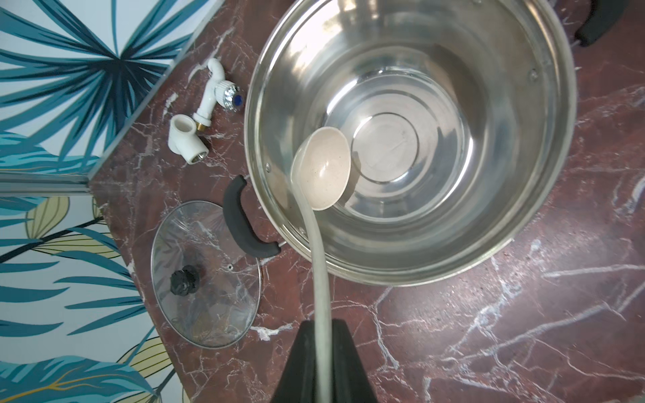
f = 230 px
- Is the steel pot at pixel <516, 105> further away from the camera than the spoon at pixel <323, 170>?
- no
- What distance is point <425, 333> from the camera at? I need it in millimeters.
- I'd say 294 millimeters.
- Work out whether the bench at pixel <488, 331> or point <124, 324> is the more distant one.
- Looks like point <124, 324>.
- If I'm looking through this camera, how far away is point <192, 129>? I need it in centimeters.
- 35.3 centimeters from the camera.
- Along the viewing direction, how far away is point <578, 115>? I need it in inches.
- It's 9.5 inches away.
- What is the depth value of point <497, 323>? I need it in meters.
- It's 0.269 meters away.
